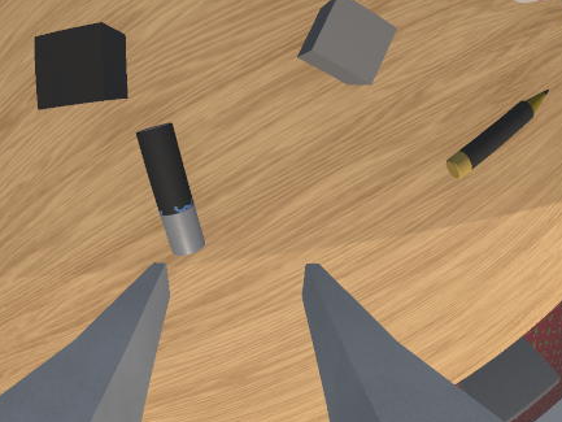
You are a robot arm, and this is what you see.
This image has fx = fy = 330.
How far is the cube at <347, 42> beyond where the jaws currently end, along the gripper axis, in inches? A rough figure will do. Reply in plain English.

The forward offset of the cube at <347, 42> from the gripper's fingertips along the approach axis is 2 inches.

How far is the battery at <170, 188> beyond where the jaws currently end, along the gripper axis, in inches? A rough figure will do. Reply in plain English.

The forward offset of the battery at <170, 188> from the gripper's fingertips along the approach axis is 2 inches.

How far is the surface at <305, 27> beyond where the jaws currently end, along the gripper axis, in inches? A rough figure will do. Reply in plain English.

The forward offset of the surface at <305, 27> from the gripper's fingertips along the approach axis is 3 inches.

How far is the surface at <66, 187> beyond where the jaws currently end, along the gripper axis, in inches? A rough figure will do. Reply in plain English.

The forward offset of the surface at <66, 187> from the gripper's fingertips along the approach axis is 3 inches.

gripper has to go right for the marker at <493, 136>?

yep

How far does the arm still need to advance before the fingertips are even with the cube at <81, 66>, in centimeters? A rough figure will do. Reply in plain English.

Along the gripper's pointing direction, the cube at <81, 66> lies ahead of the fingertips by 4 centimeters.

